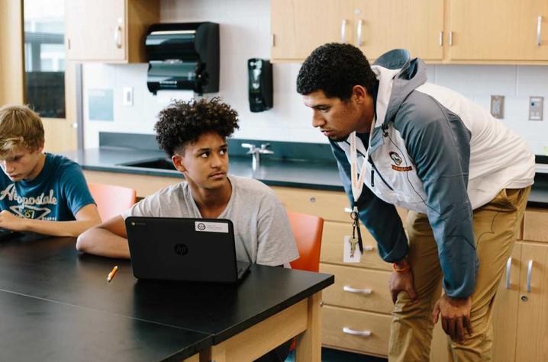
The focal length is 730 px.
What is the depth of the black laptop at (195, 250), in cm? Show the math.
Endpoints: (130, 259), (250, 264)
Real span ≈ 31.0 cm
Span in the image = √((250 − 130)² + (264 − 259)²) = 120 px
Distance from the camera = focal length × real span / span in the image = 730 × 31.0 / 120 = 188.6 cm
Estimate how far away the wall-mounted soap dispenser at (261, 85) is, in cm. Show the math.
Endpoints: (259, 58), (261, 112)
Real span ≈ 29.0 cm
Span in the image = √((261 − 259)² + (112 − 58)²) = 54 px
Distance from the camera = focal length × real span / span in the image = 730 × 29.0 / 54 = 392.0 cm
